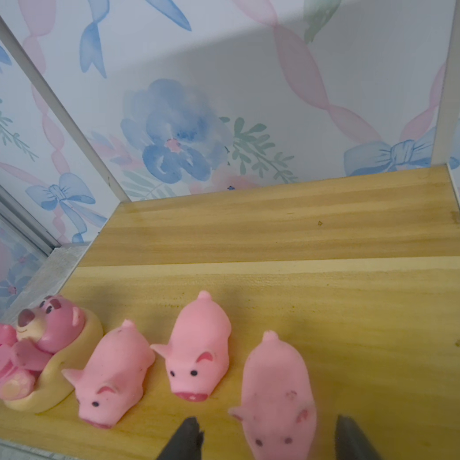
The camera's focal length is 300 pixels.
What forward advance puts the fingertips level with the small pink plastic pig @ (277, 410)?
About 0.016 meters.
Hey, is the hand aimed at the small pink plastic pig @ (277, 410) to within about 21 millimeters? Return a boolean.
True
